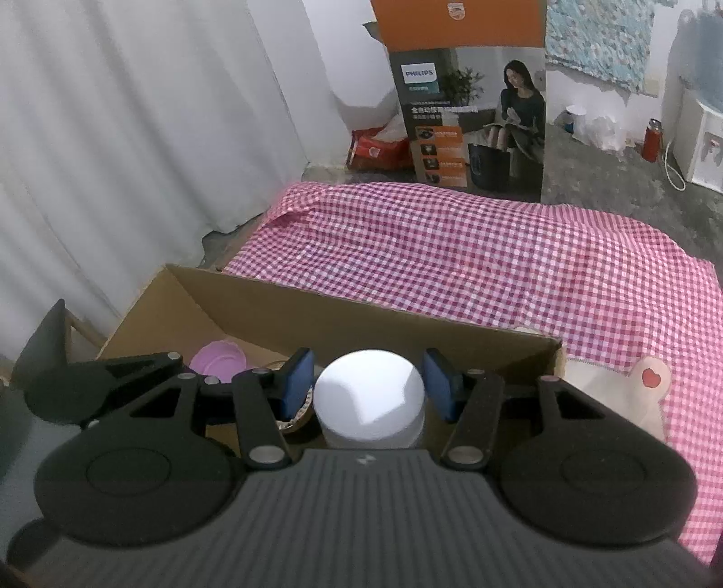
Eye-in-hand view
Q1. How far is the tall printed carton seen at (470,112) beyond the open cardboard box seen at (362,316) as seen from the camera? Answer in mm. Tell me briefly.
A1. 708 mm farther.

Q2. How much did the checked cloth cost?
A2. Can't tell from the photo.

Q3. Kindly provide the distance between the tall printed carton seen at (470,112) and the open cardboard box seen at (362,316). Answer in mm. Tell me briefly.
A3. 947 mm or so.

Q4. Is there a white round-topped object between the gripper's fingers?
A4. Yes, a white round-topped object sits between the two fingers.

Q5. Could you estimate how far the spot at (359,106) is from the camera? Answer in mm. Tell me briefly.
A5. I'd estimate 1387 mm.

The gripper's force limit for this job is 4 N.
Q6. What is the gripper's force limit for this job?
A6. 4 N

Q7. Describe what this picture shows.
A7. A dark gripper reaches over an open cardboard box holding a white round-topped object and a few other items, with a pink and white checked cloth behind it and a printed carton farther back.

